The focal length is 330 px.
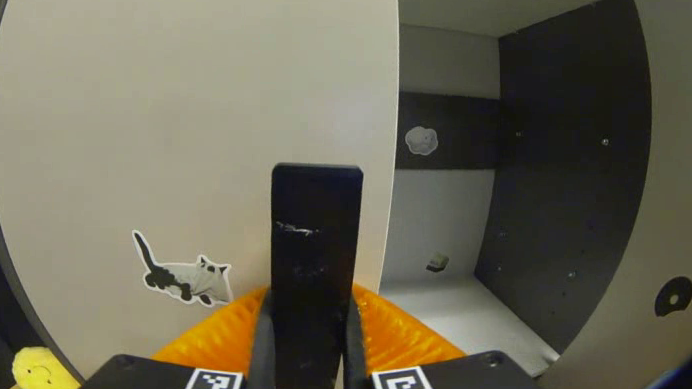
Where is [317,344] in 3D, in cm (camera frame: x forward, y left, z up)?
(12.6, 1.0, -7.5)

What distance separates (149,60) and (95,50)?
0.120 feet

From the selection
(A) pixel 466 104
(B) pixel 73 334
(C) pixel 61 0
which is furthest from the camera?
(A) pixel 466 104

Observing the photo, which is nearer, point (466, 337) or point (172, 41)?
point (172, 41)

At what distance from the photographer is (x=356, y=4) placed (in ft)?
0.392

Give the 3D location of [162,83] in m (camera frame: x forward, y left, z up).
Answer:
(0.119, 0.083, 0.055)

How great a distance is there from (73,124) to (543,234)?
18.37 inches

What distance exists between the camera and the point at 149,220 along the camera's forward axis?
137 millimetres

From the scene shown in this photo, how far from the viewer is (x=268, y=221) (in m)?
0.143

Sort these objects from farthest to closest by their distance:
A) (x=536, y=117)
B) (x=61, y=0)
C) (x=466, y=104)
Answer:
(x=466, y=104) → (x=536, y=117) → (x=61, y=0)

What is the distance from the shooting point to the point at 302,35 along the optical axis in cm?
12.1

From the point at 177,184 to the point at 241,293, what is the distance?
0.071 meters

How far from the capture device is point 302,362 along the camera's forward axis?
0.423 ft

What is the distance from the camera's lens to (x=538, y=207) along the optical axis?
0.362 metres

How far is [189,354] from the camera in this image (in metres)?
0.084

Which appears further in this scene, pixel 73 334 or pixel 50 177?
pixel 73 334

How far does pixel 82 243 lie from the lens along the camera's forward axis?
137 mm

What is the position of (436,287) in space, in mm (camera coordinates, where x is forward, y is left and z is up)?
(504, -153, -180)

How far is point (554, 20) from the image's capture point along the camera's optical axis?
269 mm

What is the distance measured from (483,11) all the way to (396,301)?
468 millimetres

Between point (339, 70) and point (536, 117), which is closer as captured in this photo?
point (339, 70)

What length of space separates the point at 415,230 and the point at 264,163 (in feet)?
1.273

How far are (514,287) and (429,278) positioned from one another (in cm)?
15.5
